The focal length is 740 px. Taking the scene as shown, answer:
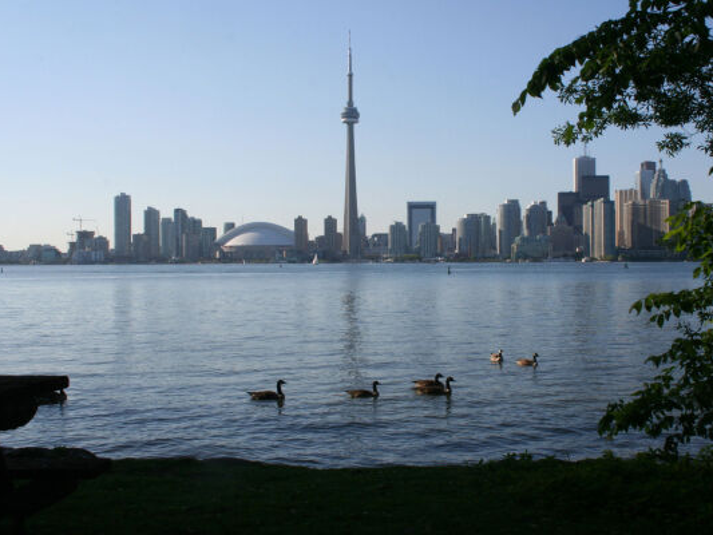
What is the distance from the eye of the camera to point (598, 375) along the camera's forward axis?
25.1m

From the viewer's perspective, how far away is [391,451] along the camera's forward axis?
15.3 m

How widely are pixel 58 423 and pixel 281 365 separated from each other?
10.8 meters

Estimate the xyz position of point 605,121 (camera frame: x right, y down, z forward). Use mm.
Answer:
(3123, -1839, 9240)

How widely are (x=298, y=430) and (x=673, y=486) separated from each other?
10569mm

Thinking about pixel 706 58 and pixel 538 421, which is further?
pixel 538 421

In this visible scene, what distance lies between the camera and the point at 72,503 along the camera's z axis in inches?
354

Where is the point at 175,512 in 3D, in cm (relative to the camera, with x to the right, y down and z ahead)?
(-206, 281, 859)

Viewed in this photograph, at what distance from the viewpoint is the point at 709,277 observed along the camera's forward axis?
8.62 m

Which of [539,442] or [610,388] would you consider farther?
[610,388]

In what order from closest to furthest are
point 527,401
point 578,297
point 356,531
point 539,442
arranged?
point 356,531 → point 539,442 → point 527,401 → point 578,297

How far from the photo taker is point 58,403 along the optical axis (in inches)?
822

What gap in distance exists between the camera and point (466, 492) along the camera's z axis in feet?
30.8

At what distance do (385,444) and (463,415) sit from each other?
3.76 meters

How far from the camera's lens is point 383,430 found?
56.7 feet

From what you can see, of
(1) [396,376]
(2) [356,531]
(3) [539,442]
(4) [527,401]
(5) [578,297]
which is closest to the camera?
(2) [356,531]

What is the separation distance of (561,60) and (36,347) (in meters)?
34.9

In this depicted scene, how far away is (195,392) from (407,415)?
7.16 m

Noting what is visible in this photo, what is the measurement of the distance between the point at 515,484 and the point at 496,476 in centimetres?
73

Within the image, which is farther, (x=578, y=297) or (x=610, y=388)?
(x=578, y=297)

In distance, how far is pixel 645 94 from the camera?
27.7 feet

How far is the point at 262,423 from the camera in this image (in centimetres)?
1822

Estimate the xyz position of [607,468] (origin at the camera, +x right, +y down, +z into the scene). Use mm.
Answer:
(3162, 2532, 9254)
